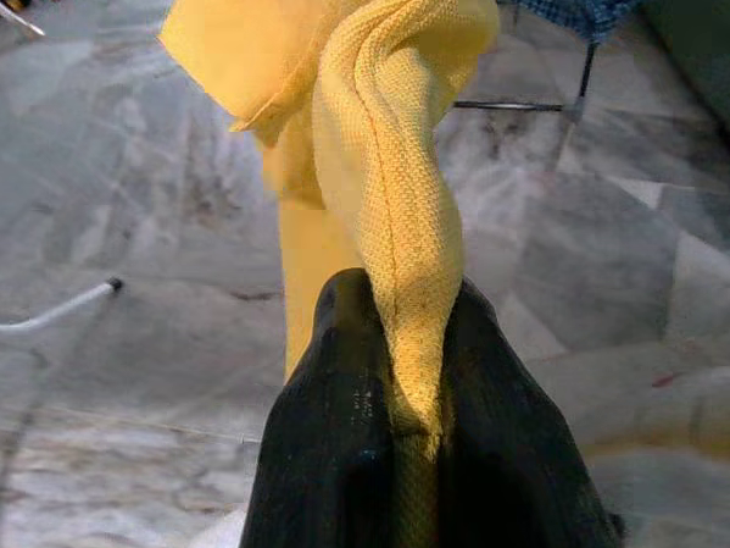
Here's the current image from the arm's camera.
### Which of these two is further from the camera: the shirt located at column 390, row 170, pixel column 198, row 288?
I'd go with pixel column 198, row 288.

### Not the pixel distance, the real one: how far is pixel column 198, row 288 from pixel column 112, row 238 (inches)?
Straight line: 10.1 inches.

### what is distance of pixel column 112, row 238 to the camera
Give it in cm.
The camera is 109.1 centimeters from pixel column 112, row 238.

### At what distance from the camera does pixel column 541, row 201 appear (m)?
That's 1.172 meters.

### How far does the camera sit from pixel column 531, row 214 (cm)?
Around 115.0 centimeters.

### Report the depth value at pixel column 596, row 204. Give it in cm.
About 116.7 centimeters from the camera.

